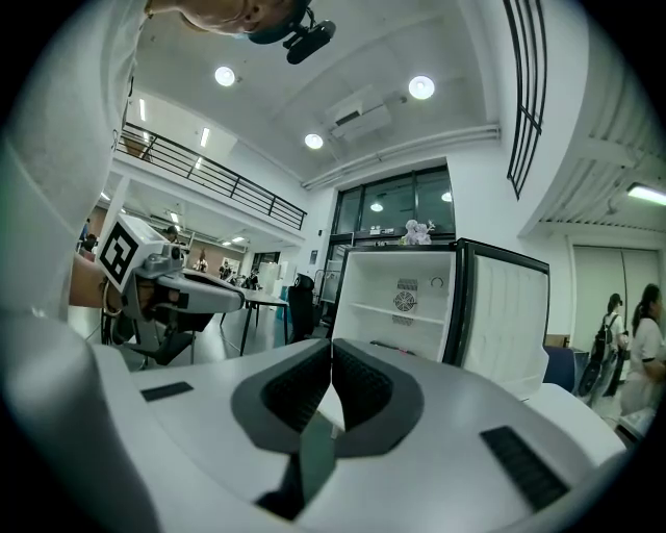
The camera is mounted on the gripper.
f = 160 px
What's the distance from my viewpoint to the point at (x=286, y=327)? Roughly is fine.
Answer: 2.1 m.
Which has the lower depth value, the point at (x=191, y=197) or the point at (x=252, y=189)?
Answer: The point at (x=191, y=197).
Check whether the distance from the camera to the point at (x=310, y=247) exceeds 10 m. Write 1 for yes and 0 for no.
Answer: 0
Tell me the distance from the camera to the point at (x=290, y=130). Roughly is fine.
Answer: 3.6 m.
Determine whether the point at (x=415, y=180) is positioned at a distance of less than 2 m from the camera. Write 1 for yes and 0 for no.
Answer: 0
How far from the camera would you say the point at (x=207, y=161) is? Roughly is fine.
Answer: 3.0 m.
